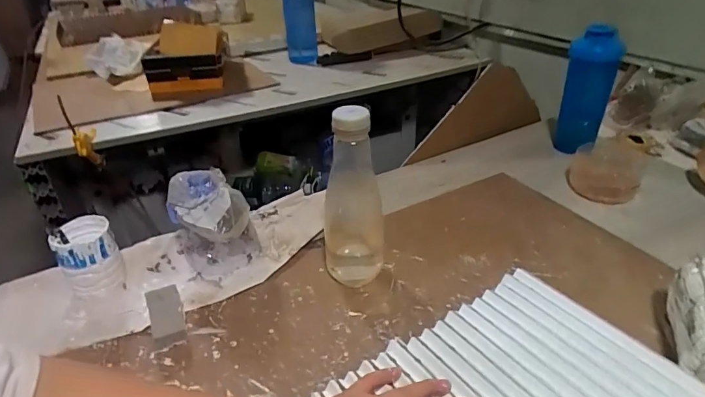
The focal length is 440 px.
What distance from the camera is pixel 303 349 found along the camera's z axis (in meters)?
0.49

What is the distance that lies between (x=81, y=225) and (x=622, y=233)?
2.492ft

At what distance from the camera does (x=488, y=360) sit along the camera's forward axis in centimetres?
42.6

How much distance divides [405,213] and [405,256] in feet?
0.34

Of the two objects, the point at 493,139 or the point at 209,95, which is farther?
the point at 209,95

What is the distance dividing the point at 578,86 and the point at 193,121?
94.2 cm

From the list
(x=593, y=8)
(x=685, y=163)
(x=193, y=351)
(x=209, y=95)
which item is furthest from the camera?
(x=209, y=95)

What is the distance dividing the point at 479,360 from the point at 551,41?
3.856 ft

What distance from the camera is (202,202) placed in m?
0.57

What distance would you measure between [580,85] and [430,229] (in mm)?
400

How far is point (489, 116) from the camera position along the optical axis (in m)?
0.85

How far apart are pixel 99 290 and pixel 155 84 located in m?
1.10

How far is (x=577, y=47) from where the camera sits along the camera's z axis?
2.469 feet

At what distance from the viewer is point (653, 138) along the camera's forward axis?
2.869 ft

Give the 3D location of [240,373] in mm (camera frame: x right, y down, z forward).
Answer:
(-119, 186, 468)

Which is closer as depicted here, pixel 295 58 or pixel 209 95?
pixel 209 95

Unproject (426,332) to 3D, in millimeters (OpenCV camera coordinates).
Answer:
(76, 138, 451)

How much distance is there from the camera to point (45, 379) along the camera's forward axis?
28.8 centimetres

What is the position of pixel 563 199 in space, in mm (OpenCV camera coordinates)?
(386, 2, 803)

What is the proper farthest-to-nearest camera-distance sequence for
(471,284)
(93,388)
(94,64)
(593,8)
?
(94,64) > (593,8) > (471,284) > (93,388)

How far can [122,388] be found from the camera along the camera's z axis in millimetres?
291

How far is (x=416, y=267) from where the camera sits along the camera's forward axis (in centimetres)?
60.2
